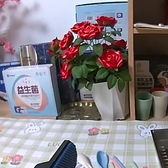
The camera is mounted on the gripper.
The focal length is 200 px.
Query: Tell me the distance between the white spoon at 87,164 and the surface at 108,87. (in cm) Don't use digits.
Result: Twenty-seven centimetres.
Query: Compute the depth of the white spoon at 87,164 in camera coordinates. (in cm) Don't use digits.
Result: Fifty-four centimetres.
Query: Determine whether the surface at 45,37 is positioned at a distance of less than 170 centimetres from the camera. Write 1 for yes and 0 for no.
Result: 1
Query: Would the surface at 76,70 be more than 200 centimetres from the camera in this shot? Write 1 for yes and 0 for no.
Result: 0
